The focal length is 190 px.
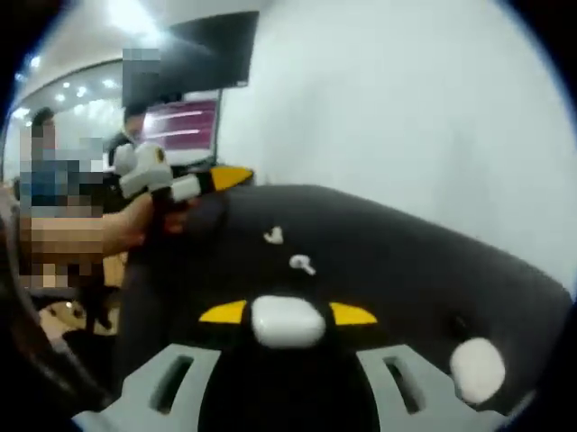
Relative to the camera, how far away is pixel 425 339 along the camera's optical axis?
0.108 m

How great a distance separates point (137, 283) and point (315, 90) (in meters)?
0.983

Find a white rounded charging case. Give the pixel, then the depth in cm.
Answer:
(288, 321), 9.1 cm

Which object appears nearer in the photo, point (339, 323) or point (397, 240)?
point (339, 323)

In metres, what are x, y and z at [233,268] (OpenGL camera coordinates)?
(-0.064, -0.060, -0.211)

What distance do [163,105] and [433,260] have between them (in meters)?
1.020

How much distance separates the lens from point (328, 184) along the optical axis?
83.6cm

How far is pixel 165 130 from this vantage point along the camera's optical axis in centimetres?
61.3

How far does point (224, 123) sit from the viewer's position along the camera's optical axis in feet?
6.203

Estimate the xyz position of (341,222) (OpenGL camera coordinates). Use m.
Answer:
(0.110, -0.012, -0.396)

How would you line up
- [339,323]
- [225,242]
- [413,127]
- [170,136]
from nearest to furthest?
1. [339,323]
2. [225,242]
3. [413,127]
4. [170,136]

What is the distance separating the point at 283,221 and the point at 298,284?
19.4 cm

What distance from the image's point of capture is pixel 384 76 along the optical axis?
1.597 feet

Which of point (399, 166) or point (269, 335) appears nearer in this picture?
point (269, 335)

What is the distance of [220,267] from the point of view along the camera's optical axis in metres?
0.209

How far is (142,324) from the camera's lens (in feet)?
0.348

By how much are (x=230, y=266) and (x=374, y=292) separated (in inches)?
6.55

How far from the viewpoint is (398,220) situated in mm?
439
